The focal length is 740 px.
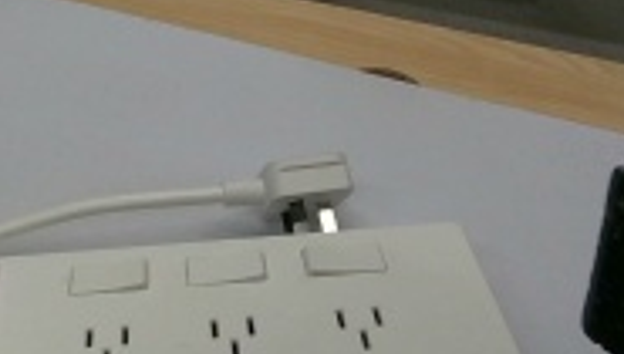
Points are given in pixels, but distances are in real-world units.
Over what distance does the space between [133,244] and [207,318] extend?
0.074 metres

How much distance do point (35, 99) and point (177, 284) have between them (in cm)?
18.1

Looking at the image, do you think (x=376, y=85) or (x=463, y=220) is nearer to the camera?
(x=463, y=220)

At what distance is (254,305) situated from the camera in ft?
0.865

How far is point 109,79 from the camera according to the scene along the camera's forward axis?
0.407 meters

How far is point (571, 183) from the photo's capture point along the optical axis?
1.177 ft

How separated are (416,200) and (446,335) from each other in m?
0.094

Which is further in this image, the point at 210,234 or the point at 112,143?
the point at 112,143

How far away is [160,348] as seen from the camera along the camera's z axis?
0.247 meters

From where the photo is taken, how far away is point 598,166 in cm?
36.9

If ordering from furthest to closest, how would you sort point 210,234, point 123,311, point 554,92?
1. point 554,92
2. point 210,234
3. point 123,311

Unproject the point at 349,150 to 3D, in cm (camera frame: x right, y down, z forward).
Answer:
(1.7, -1.3, 36.9)

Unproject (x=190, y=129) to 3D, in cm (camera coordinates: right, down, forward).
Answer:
(-6.3, -2.4, 37.5)

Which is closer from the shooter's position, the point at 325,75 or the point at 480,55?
the point at 325,75

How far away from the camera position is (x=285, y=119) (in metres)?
0.385

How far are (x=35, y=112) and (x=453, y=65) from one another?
0.251 metres

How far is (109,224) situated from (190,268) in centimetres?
6.7

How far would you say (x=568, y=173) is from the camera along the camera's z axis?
364 mm

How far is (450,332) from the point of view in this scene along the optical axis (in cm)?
26.2

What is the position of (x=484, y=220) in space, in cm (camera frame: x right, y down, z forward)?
(7.2, 1.9, 33.8)

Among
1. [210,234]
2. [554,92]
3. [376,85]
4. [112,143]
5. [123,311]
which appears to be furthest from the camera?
[554,92]

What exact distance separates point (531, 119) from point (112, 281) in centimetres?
23.2

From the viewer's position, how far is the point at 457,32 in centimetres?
49.5
